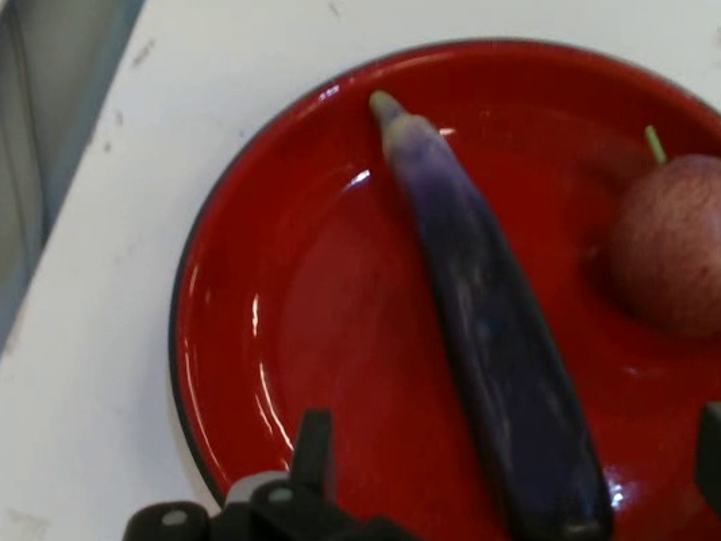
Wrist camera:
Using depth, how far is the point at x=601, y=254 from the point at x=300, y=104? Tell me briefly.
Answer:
~5.4 inches
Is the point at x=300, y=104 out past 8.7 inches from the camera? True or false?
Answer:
True
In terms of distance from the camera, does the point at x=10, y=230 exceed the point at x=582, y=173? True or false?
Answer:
True
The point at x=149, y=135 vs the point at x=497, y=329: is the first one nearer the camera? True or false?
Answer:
False
